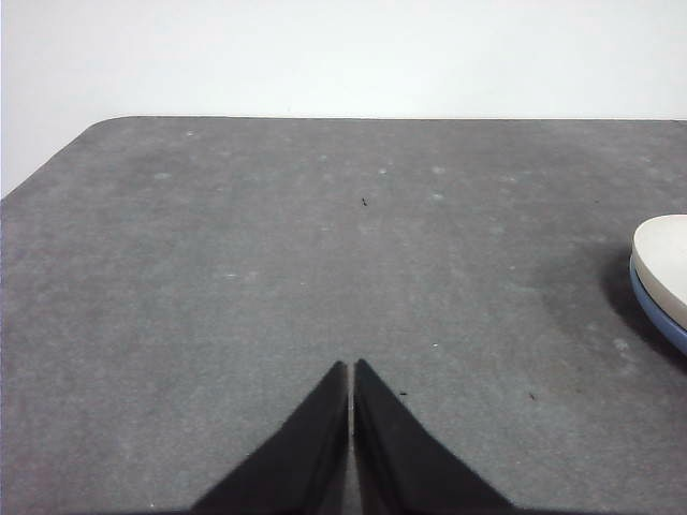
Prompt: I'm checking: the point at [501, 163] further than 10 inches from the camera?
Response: Yep

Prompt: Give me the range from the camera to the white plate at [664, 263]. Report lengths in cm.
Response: 35.3

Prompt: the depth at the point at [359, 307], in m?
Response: 0.338

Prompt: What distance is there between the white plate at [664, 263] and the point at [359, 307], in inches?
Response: 8.8

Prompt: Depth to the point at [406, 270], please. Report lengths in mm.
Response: 378

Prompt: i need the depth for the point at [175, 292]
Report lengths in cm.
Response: 34.4

